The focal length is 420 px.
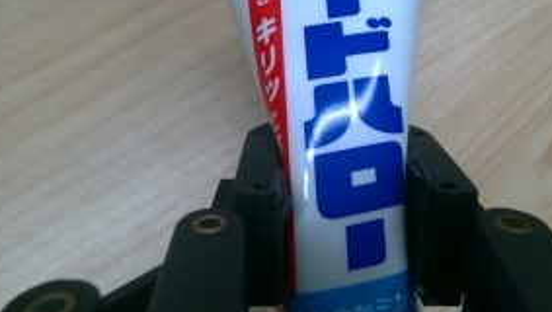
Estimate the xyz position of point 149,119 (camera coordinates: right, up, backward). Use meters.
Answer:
(-0.045, 0.013, -0.151)

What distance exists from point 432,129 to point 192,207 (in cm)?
9.1

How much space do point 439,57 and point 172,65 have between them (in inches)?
4.03

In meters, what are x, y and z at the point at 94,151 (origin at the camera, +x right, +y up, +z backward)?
(-0.063, 0.002, -0.149)

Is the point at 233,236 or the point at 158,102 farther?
the point at 158,102

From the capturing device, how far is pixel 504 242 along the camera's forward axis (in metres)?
0.066

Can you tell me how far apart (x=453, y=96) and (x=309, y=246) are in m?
0.104

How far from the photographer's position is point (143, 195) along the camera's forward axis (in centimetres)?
14.7

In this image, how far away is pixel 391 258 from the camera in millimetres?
86

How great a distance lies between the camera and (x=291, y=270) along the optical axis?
86 mm

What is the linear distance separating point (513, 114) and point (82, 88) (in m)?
0.161

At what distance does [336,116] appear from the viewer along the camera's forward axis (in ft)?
0.281

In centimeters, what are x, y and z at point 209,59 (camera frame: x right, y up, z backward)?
(-2.4, 3.6, -15.7)

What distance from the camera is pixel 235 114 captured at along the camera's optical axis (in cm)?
15.3

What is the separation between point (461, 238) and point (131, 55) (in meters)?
0.128

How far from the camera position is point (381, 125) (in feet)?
0.283

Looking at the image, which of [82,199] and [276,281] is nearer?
[276,281]

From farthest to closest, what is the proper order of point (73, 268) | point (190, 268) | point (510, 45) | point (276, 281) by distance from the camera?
point (510, 45)
point (73, 268)
point (276, 281)
point (190, 268)

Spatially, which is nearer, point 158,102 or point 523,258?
point 523,258

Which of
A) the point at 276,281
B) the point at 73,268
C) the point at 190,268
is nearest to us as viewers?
the point at 190,268

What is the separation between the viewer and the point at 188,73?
0.155 meters

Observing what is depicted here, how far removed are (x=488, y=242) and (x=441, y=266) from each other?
0.053 feet

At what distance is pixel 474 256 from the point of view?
0.071 meters
